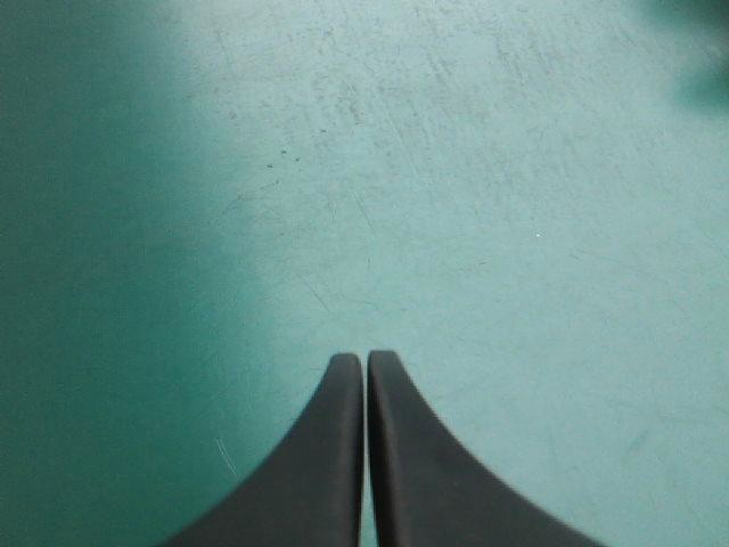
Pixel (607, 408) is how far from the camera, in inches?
~10.1 inches

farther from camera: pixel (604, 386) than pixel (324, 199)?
No

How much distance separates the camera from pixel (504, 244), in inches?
~11.7 inches

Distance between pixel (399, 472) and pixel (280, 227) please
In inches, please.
~9.2 inches

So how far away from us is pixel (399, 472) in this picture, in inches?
~2.9 inches

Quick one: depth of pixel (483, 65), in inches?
~14.2 inches

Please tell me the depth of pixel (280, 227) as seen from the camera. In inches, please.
~11.8 inches

